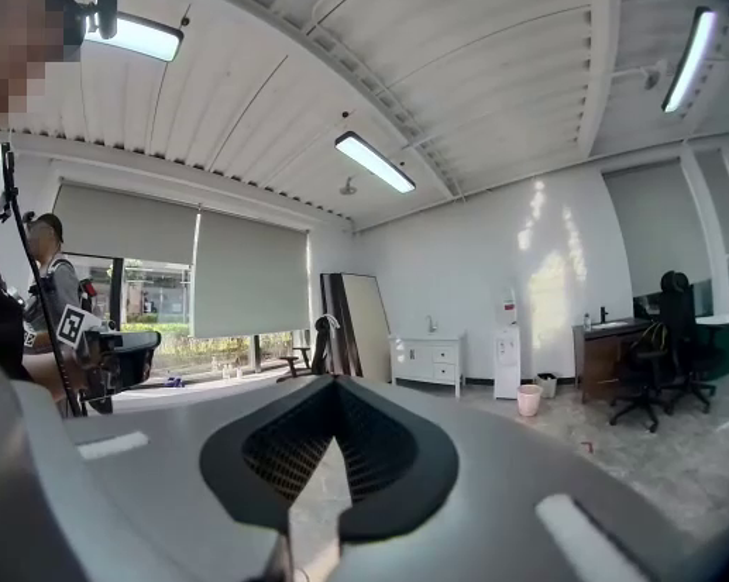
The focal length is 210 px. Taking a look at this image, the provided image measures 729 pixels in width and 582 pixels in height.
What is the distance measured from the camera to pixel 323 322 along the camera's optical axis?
8.317 feet

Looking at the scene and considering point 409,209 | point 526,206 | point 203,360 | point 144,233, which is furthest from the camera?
point 409,209

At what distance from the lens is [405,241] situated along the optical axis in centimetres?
366.5

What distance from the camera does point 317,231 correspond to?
3.52m

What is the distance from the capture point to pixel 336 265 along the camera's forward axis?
3801 mm

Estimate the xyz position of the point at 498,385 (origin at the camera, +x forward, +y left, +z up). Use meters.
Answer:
(2.356, -1.655, -1.176)

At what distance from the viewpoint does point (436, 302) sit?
3335 mm

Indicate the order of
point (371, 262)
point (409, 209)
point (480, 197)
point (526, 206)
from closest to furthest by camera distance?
point (526, 206), point (480, 197), point (409, 209), point (371, 262)

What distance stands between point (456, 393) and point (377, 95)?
11.180 ft

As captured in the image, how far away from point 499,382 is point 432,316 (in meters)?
1.39

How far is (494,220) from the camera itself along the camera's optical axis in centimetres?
277.7

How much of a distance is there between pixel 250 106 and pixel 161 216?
1670mm

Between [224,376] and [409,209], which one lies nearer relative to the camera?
[224,376]

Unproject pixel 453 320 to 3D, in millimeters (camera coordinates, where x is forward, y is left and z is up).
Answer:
(3163, -1351, -460)

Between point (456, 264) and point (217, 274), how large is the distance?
132.47 inches

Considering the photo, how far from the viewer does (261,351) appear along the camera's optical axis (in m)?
2.80

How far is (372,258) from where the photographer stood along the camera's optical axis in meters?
4.08

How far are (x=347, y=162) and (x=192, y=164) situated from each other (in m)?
1.88

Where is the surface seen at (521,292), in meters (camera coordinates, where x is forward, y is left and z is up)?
(2.587, -2.116, -0.055)

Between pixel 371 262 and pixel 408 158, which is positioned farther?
pixel 371 262

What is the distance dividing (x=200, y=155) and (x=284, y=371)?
2920 millimetres

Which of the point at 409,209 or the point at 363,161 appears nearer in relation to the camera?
the point at 363,161

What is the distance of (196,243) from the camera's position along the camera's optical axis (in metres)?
2.10
